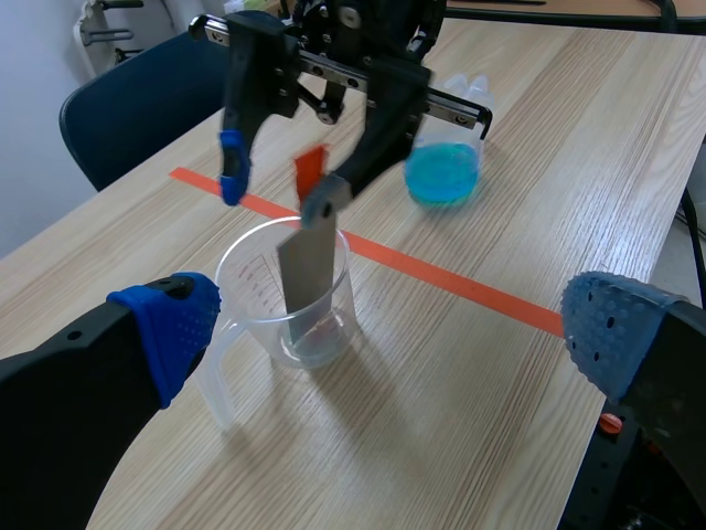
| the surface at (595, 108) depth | 50.2cm |
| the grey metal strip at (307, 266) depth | 25.9cm |
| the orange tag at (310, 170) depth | 20.8cm |
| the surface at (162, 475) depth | 30.3cm |
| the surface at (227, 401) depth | 33.0cm |
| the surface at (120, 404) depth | 8.7cm |
